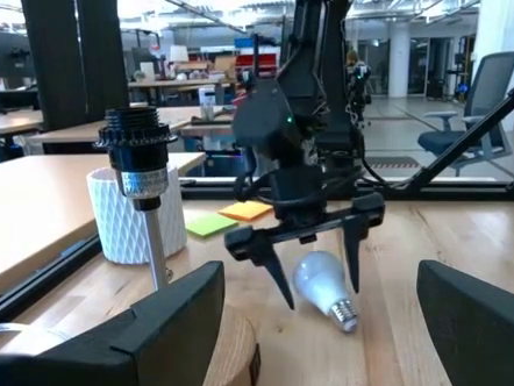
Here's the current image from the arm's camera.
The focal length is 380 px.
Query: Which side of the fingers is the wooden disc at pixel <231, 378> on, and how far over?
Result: 5.5 centimeters to the left
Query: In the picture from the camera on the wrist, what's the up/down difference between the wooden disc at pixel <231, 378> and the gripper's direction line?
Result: 15.4 centimeters down
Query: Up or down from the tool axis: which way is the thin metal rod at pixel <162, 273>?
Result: down
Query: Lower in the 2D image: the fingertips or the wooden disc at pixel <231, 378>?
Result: the wooden disc at pixel <231, 378>
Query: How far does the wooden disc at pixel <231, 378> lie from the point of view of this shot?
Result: 27.7 centimeters
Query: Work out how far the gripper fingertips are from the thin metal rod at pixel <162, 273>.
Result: 21.3 centimeters
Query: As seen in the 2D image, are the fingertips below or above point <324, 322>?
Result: above
